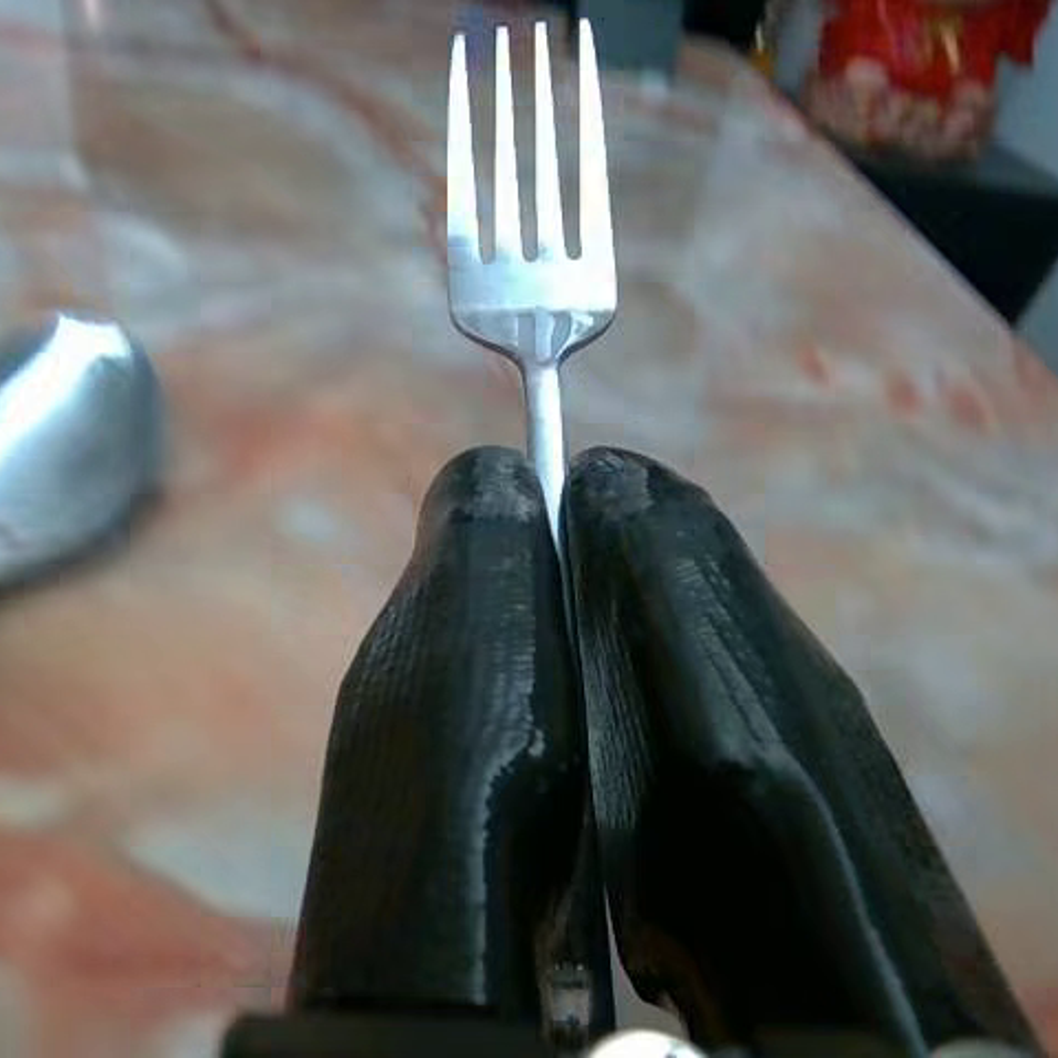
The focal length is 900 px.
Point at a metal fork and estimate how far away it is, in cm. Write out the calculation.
Location: (536, 307)
Edge pixels: (451, 298), (616, 284)
Apparent size = sqrt((616 - 451)^2 + (298 - 284)^2) = 166 px
Actual size: about 2.2 cm
Distance = focal length * actual size / apparent size = 900 * 2.2 / 166 = 11.9 cm
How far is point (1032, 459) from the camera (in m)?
0.231
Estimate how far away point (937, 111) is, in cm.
119.8
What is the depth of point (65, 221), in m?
0.262
